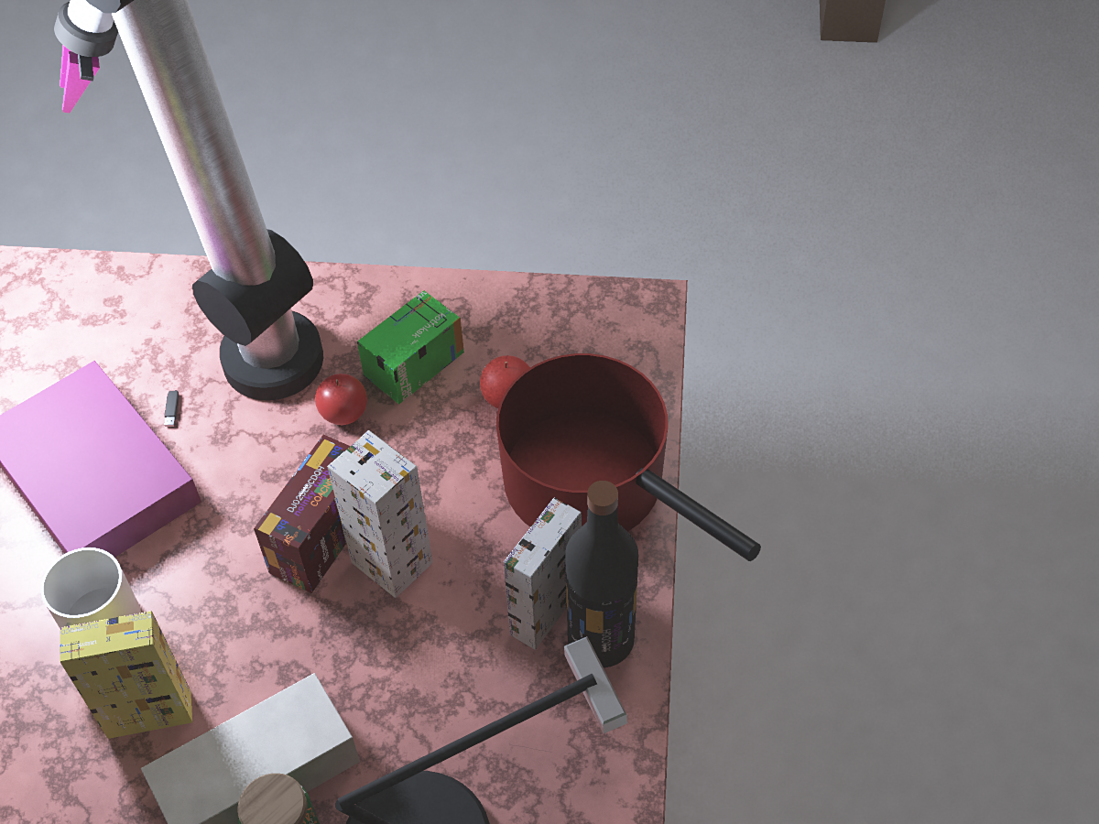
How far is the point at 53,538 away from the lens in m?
1.804

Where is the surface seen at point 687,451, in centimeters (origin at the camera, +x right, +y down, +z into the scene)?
(24.6, 7.1, 269.4)

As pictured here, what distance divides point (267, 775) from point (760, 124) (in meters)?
2.077

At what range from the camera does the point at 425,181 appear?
3105 millimetres

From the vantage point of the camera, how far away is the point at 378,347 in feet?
6.165

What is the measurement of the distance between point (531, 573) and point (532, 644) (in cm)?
15.4

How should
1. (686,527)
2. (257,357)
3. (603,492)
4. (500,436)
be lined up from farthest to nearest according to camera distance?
(686,527), (257,357), (500,436), (603,492)

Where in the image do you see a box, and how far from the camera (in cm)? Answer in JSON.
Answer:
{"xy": [381, 513], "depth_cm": 160.8}

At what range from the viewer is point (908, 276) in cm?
292.5

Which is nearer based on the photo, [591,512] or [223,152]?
[591,512]

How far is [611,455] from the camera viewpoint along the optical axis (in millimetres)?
1858

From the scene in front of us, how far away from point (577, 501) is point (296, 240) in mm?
1482

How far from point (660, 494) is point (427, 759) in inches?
16.87

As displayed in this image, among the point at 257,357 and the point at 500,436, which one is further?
the point at 257,357

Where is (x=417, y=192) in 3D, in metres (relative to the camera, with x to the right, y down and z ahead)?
(-0.271, -0.449, 3.087)

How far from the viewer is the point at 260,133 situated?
126.01 inches

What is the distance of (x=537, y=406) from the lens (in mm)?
1861

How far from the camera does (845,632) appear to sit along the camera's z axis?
2476 mm
